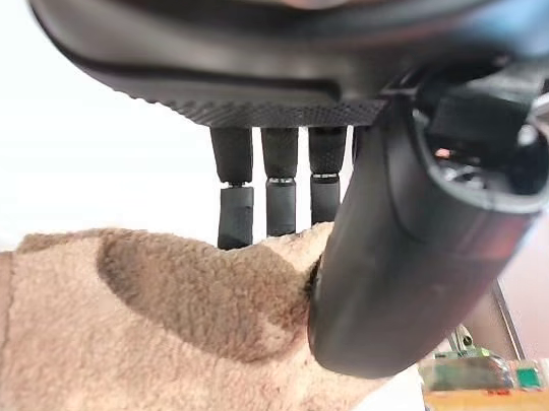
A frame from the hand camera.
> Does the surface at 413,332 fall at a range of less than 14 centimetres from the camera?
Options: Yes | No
Yes
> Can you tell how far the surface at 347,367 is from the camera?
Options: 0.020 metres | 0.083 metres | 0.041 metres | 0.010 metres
0.083 metres
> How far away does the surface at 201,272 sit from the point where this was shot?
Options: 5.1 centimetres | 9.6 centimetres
9.6 centimetres
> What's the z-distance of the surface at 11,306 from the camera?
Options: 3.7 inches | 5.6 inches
3.7 inches
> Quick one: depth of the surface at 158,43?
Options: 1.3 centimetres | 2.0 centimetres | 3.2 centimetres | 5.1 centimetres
5.1 centimetres
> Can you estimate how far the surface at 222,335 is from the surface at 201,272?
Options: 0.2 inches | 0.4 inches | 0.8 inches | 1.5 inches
0.8 inches
